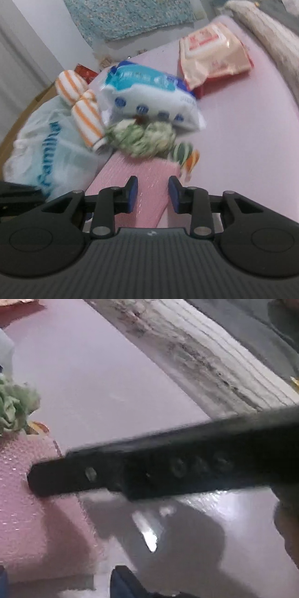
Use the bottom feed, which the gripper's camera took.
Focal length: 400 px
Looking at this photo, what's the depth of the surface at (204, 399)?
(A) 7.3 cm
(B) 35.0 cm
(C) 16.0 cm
B
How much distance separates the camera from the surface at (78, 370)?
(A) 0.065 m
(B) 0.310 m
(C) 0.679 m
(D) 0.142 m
B
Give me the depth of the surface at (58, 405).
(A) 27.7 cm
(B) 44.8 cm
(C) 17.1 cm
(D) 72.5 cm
A
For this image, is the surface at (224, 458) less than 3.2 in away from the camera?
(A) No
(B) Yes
A
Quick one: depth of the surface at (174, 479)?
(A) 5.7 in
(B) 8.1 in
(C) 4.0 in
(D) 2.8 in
A
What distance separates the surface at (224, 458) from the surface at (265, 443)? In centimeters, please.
1.5 cm
